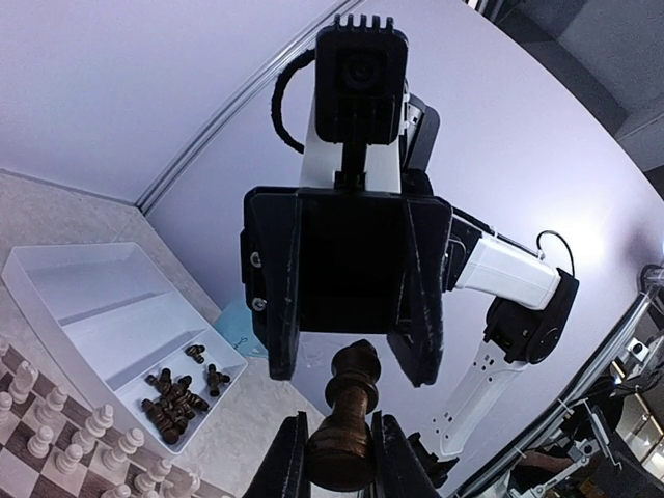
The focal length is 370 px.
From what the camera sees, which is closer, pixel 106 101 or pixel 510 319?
pixel 510 319

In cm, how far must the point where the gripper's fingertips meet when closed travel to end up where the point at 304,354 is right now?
68.3

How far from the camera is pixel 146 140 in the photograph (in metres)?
0.663

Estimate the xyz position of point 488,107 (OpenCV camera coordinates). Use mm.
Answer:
(350, -320, 735)

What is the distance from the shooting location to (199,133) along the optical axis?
2.578ft

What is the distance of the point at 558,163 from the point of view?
71.3cm

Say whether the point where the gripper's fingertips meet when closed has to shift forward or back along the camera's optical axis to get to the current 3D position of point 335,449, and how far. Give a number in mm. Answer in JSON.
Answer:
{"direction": "back", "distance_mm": 22}

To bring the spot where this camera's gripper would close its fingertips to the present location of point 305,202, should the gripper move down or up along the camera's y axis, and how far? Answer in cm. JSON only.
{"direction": "up", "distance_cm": 7.0}

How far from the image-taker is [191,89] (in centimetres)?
65.6

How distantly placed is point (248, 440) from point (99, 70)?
58.4 centimetres

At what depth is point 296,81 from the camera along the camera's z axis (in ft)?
2.579

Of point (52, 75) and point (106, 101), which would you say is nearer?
point (52, 75)

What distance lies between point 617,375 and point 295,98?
1.013 m

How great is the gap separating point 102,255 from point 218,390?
0.254 m

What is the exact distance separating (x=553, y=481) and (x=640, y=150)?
8.565ft

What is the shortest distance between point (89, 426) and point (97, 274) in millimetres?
298

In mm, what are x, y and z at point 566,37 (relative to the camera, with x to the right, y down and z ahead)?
(1993, -1803, 2312)

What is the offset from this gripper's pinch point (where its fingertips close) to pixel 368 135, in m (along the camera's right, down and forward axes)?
(0.013, -0.096, 0.046)

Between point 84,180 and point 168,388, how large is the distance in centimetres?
46.7

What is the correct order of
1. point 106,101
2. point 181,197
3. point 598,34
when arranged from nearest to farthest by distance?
point 106,101 → point 181,197 → point 598,34

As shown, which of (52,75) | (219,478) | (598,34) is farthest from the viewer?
(598,34)

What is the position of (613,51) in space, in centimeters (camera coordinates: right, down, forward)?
(220.6, -155.7, 198.2)

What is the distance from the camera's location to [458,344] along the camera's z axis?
2.392 ft

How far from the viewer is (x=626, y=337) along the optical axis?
2.137 feet

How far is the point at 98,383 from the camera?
0.265 m

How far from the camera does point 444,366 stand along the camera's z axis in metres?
0.731

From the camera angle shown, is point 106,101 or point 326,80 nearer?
point 326,80
